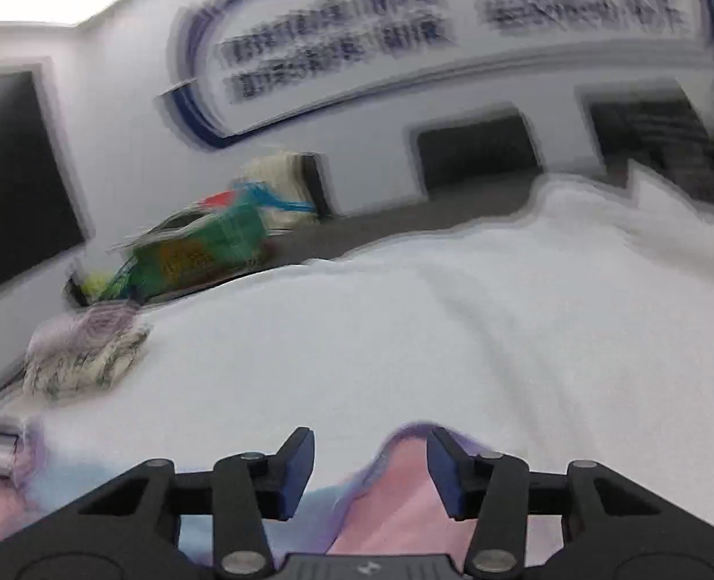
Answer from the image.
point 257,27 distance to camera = 211.0 cm
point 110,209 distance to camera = 238.9 cm
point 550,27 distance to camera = 189.8 cm
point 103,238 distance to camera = 241.6 cm
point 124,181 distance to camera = 236.3 cm
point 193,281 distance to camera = 68.2 cm
